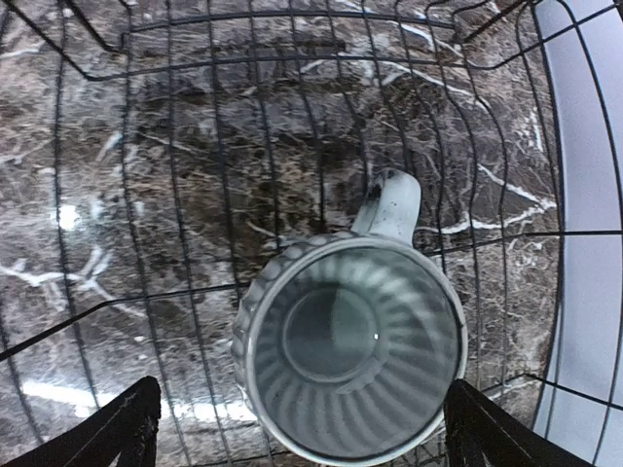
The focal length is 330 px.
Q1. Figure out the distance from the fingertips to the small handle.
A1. 7.9 cm

